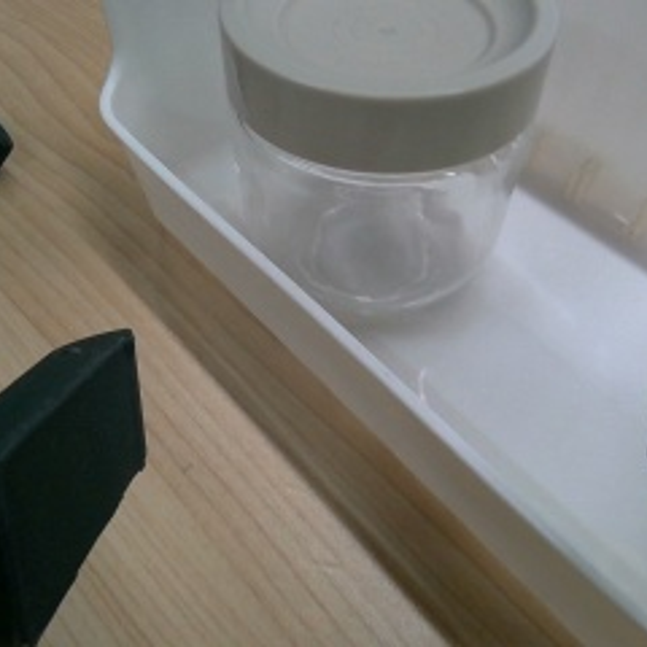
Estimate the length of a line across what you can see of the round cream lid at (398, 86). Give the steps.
Physical size ≈ 6.8 cm
Edges: (230, 86), (537, 86)
Apparent size = 537 − 230 = 307 px
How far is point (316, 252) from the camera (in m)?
0.162
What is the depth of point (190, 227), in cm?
17.5
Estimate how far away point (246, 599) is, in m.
0.146
